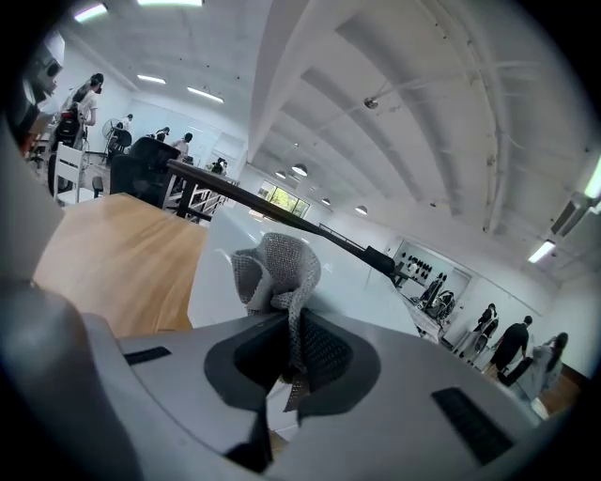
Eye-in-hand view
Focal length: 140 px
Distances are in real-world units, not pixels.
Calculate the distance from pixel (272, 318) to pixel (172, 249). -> 20.8 inches.
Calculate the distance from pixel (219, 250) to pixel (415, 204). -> 257.1 inches.
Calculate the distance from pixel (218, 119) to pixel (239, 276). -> 233.8 inches.
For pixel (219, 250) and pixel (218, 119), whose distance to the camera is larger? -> Pixel (218, 119).
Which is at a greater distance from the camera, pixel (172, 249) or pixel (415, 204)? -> Pixel (415, 204).
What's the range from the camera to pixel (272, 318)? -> 3.5 inches.
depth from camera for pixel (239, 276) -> 4.2 inches.
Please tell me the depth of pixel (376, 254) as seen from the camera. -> 48.2 inches.
